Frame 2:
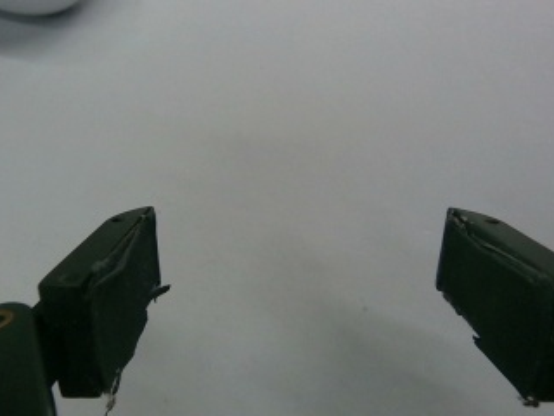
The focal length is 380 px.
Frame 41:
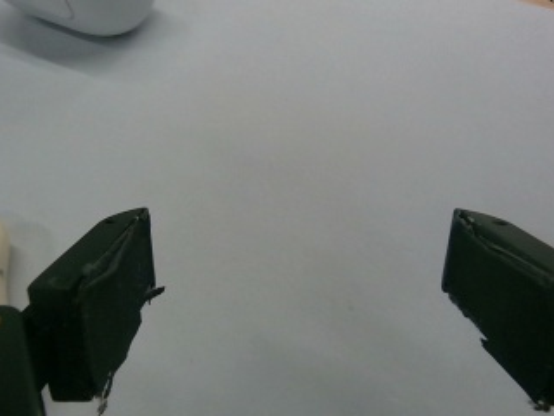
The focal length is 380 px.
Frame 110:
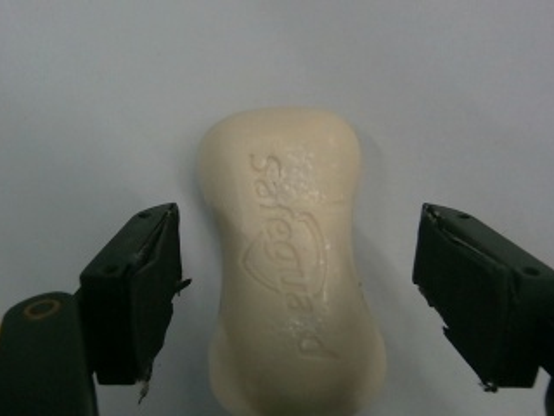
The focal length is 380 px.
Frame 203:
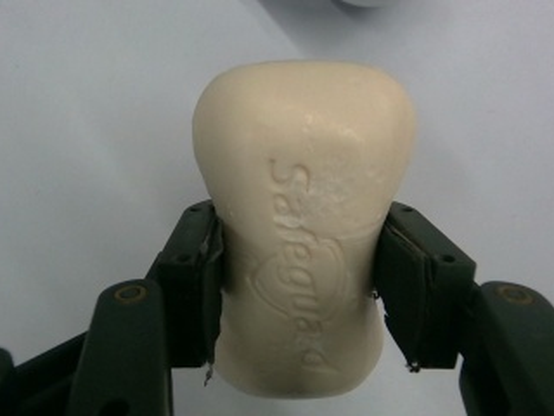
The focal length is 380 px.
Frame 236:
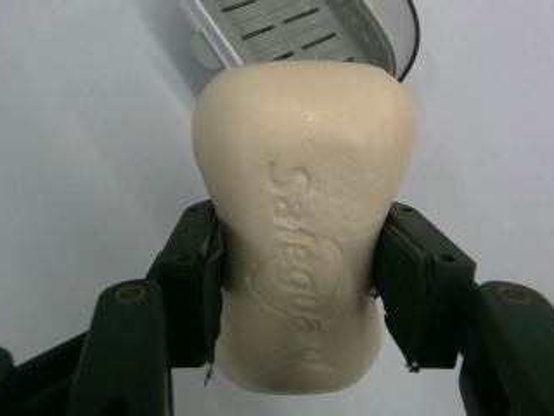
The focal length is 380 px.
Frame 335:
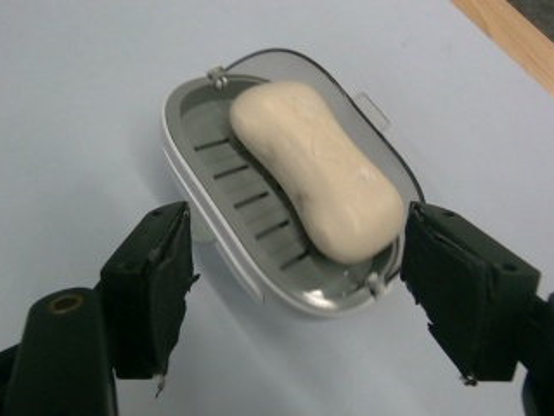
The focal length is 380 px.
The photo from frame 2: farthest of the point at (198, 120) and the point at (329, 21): point at (329, 21)
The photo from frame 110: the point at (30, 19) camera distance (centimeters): 14
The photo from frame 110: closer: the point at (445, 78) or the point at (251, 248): point at (251, 248)
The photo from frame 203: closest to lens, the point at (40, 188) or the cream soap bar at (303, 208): cream soap bar at (303, 208)
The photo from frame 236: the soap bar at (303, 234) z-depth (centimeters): 8
